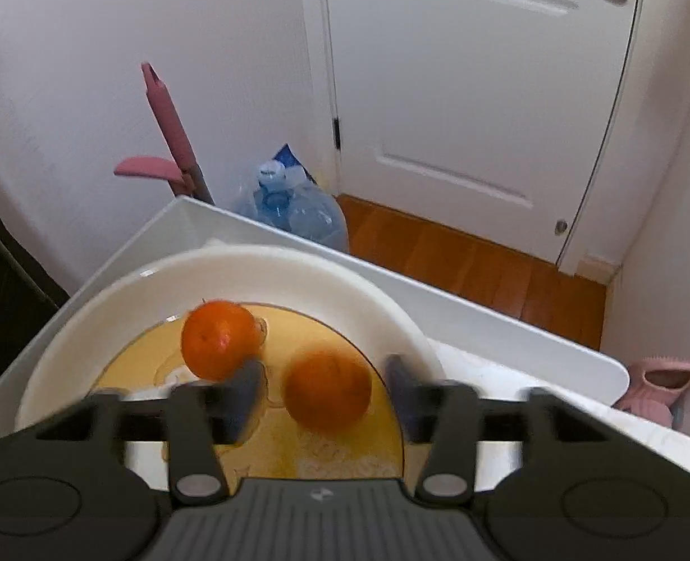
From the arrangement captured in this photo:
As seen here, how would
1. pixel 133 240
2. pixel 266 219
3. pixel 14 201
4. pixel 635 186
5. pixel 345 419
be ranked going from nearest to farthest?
1. pixel 345 419
2. pixel 133 240
3. pixel 14 201
4. pixel 266 219
5. pixel 635 186

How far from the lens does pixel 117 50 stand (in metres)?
0.564

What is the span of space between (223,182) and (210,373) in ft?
2.865

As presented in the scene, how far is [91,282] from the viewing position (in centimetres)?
20.1

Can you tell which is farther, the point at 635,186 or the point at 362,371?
the point at 635,186

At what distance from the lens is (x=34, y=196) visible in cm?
53.4

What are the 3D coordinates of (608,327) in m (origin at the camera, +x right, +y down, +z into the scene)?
(0.747, 0.139, 1.013)

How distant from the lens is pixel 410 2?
841 mm

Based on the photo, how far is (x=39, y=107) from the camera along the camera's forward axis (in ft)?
1.571

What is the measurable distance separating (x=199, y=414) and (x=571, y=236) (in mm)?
1252

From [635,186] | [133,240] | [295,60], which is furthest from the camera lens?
[295,60]

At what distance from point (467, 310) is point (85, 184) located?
69.4 cm

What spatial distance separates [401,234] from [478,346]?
3.831 ft

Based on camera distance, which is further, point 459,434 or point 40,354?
point 40,354

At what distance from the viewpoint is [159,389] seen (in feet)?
0.635

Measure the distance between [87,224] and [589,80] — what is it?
1102 mm

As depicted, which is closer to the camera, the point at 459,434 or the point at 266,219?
the point at 459,434

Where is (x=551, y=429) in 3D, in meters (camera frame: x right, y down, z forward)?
(0.042, 0.030, 0.073)

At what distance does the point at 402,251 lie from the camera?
130.1 cm

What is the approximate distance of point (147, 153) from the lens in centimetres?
72.7

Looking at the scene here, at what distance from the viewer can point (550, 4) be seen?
2.239 feet

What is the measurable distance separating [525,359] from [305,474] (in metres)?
0.116

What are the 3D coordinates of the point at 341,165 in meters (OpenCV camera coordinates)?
(-0.009, -0.381, 1.362)
